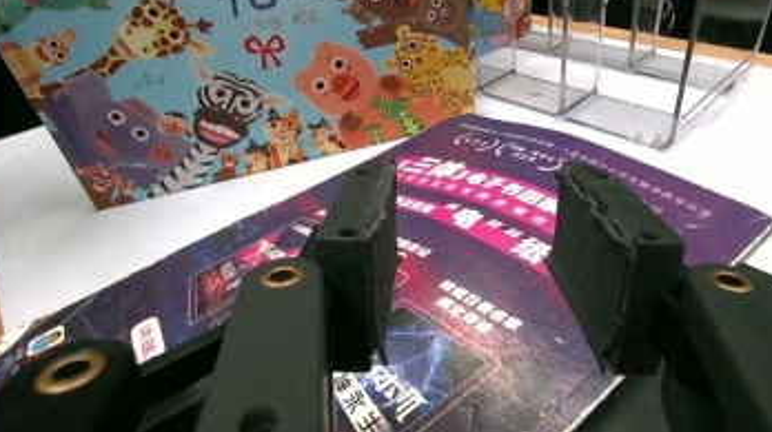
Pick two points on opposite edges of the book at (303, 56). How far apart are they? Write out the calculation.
True span ≈ 26.4 cm
Edge pixels: (7, 65), (468, 52)
Apparent span = √((468 - 7)² + (65 - 52)²) = 461 px
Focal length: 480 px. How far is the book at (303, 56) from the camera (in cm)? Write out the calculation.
Distance = focal length × true span / apparent span = 480 × 26.4 / 461 = 27.5 cm
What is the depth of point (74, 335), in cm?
18.9
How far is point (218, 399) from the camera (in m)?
0.050
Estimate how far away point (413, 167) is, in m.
0.246
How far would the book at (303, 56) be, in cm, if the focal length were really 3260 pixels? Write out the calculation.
Distance = focal length × true span / apparent span = 3260 × 26.4 / 461 = 186.7 cm
